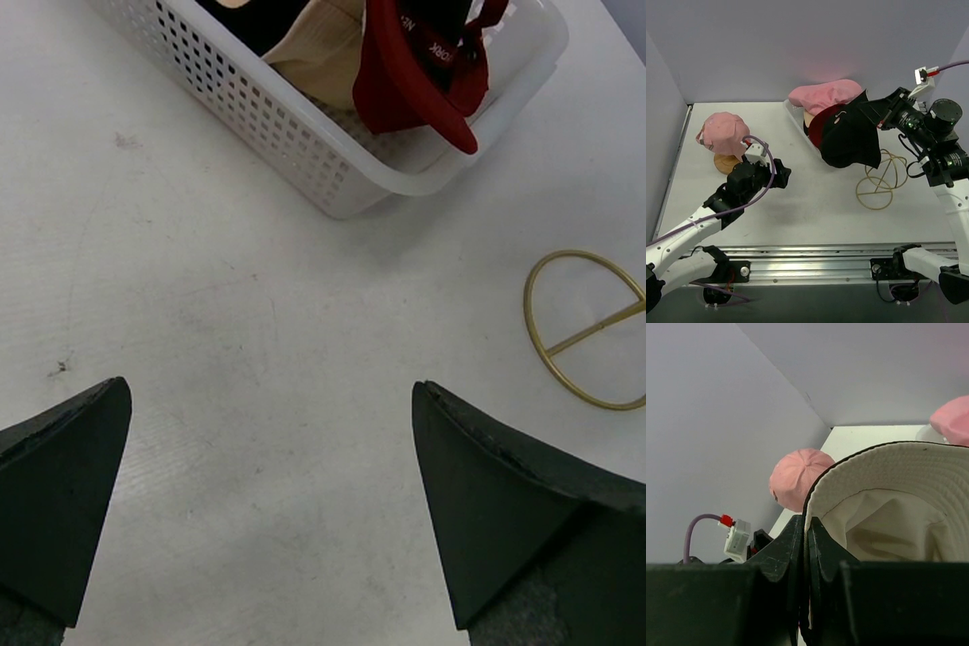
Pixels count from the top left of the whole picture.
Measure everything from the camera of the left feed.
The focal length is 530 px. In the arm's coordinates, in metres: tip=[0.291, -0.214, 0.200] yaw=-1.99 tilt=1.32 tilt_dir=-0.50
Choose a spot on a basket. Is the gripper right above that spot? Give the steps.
Basket: at (265, 124)
Where the gripper would land: (192, 480)
Offset right in the image ≈ 0.021 m
Offset up in the image ≈ 0.218 m
Image right, in the arm's axes = (cos(yaw), sin(yaw)) = (cos(-1.99), sin(-1.99)) = (-0.407, -0.913)
Image up, in the arm's axes = (-sin(yaw), cos(yaw)) = (0.913, -0.407)
Move = offset right * image right + offset up * image up = 0.021 * (-0.407, -0.913) + 0.218 * (0.913, -0.407) = (0.190, -0.108) m
Goal = tip + move = (0.291, -0.214) + (0.190, -0.108) = (0.481, -0.322) m
Length of the move = sqrt(0.190^2 + (-0.108)^2) = 0.219 m
Lined up (within 0.02 m)? 0.219 >= 0.02, so no
